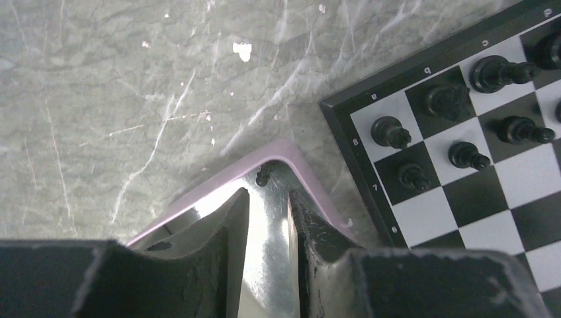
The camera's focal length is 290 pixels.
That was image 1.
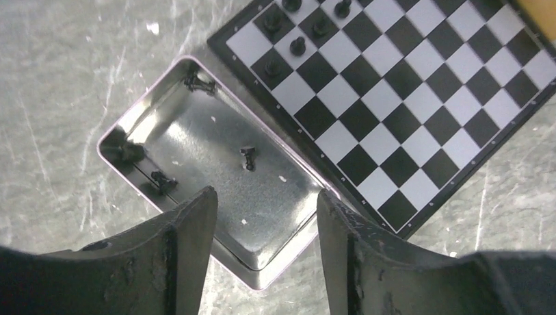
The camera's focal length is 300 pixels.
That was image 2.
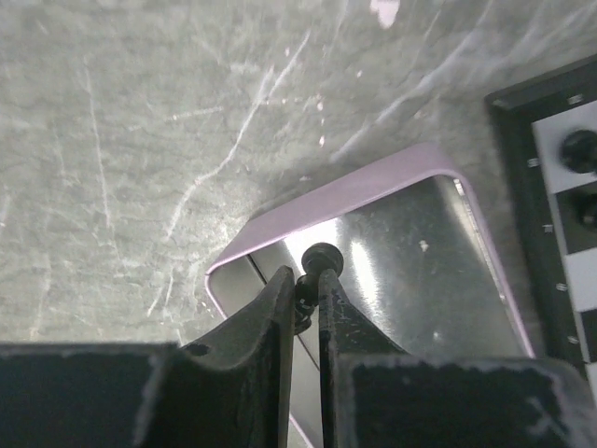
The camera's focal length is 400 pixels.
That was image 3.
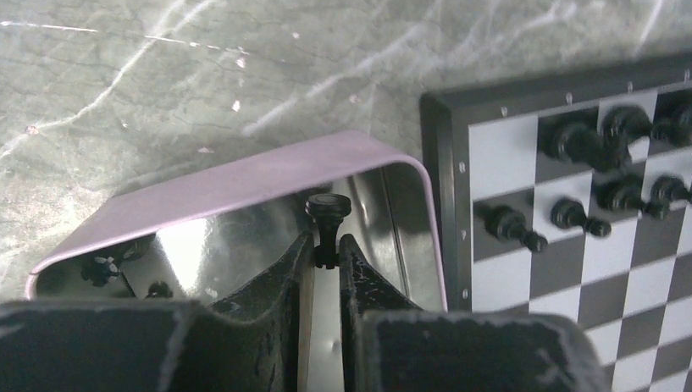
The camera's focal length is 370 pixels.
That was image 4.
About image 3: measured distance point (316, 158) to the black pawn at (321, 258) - 0.065 m
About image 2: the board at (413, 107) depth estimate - 0.303 m
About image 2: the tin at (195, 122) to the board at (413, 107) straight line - 0.223 m
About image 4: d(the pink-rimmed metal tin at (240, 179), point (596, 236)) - 0.166 m
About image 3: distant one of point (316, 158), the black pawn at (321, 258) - Point (316, 158)
